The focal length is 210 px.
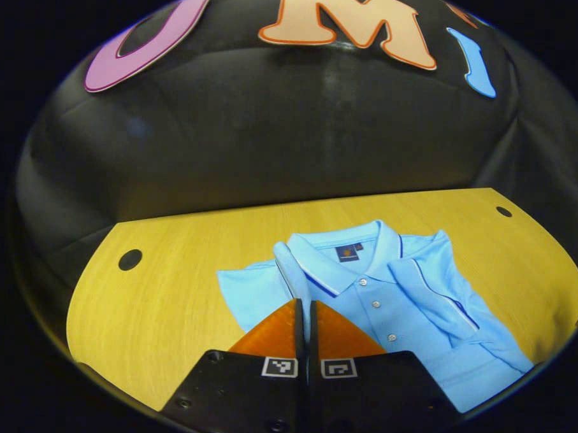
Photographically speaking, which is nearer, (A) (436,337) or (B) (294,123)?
(A) (436,337)

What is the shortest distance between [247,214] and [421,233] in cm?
29.3

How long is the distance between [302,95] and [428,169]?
0.310m

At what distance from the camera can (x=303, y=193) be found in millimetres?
365

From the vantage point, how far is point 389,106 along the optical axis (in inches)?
10.24

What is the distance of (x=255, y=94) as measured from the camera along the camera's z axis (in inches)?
9.28

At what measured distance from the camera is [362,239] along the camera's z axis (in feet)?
0.866

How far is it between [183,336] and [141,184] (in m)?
0.297

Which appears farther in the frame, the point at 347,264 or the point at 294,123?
the point at 294,123

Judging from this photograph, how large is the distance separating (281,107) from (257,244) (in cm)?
22.5

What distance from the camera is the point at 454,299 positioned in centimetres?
14.7

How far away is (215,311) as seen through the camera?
18.7 cm

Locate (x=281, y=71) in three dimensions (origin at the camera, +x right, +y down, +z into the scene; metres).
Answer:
(-0.017, -0.229, 0.215)

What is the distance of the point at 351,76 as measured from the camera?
0.224 m

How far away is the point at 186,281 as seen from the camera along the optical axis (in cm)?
22.4

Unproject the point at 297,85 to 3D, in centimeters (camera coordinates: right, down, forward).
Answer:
(0.6, -21.2, 23.2)

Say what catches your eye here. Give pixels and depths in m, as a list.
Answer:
- light blue polo shirt (406, 313): 0.159 m
- yellow wooden table (171, 307): 0.188 m

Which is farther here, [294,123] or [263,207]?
[263,207]
